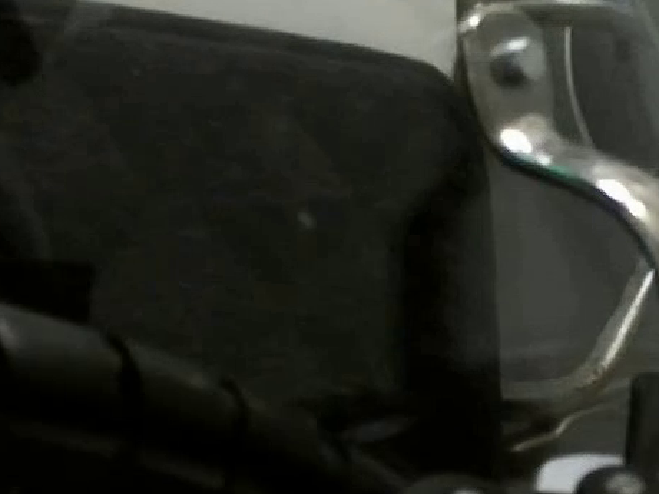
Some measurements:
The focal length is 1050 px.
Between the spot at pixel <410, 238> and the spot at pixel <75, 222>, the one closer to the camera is the spot at pixel <75, 222>.
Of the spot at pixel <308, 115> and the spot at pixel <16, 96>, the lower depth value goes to the spot at pixel <16, 96>.
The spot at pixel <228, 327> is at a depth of 21 cm.
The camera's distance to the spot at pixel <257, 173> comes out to 22 cm.
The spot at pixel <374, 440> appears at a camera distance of 24 cm.
